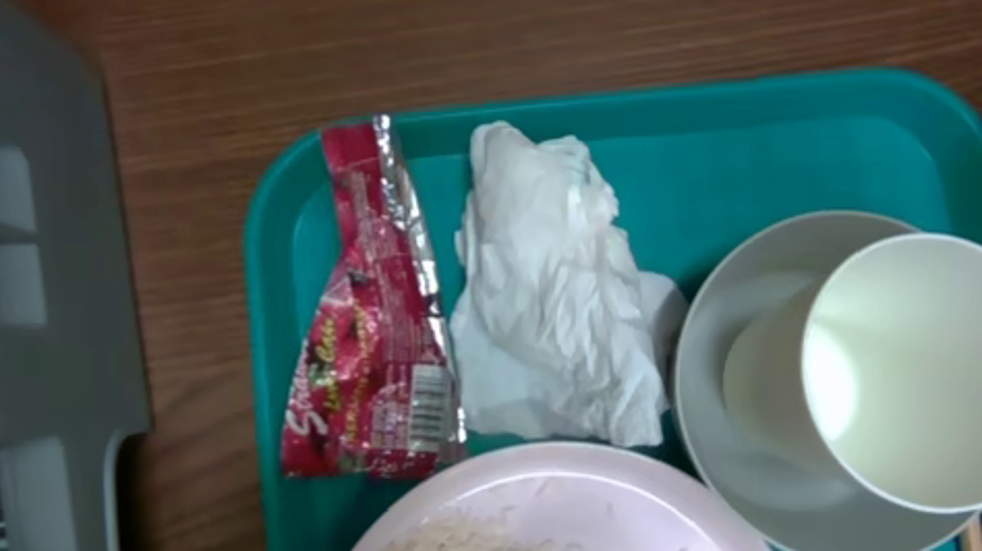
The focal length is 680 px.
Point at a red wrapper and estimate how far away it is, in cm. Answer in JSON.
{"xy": [367, 309], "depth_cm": 25.9}
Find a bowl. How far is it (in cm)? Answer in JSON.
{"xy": [765, 477], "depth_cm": 25.2}
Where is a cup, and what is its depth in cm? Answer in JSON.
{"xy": [927, 373], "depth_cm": 22.1}
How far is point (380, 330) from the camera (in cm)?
26.1
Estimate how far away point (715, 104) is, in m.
0.270
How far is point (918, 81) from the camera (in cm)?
26.8
